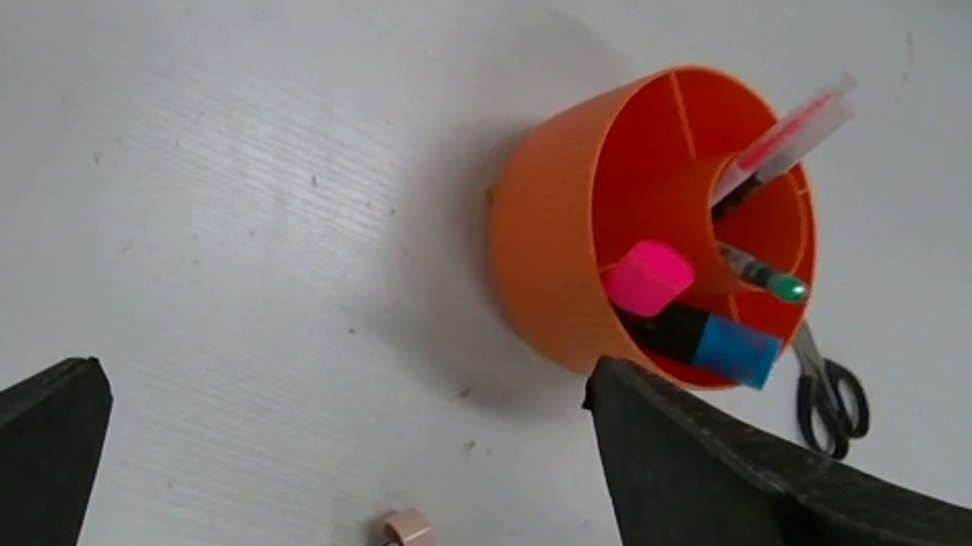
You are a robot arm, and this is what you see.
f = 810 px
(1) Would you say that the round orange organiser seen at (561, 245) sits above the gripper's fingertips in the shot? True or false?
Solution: True
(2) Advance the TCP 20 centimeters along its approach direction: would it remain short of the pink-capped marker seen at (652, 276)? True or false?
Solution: False
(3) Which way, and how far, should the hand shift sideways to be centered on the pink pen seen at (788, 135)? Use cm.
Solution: Right: 17.1 centimeters
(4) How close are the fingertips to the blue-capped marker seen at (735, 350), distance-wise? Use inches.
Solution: Roughly 10.4 inches
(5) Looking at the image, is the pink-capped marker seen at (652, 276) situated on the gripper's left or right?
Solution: Right
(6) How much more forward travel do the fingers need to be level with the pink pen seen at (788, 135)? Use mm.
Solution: Roughly 170 millimeters
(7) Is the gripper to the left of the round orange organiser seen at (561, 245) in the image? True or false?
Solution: True
